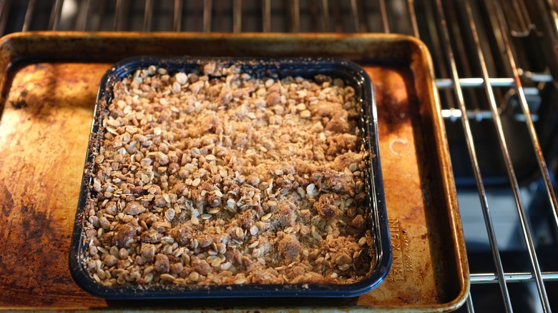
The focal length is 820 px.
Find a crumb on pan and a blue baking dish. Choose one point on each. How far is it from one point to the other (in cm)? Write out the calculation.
Crumb on pan: pixel (227, 181), depth ≈ 62.5 cm
Blue baking dish: pixel (247, 291), depth ≈ 56.8 cm
Difference in the image plane ≈ 7.6 cm
Depth difference = 62.5 - 56.8 = 5.7 cm
Straight-line distance = √(difference in the image plane² + depth difference²) = √(7.6² + 5.7²) = 9.5 cm
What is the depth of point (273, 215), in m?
0.615
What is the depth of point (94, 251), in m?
0.591
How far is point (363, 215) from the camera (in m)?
0.618
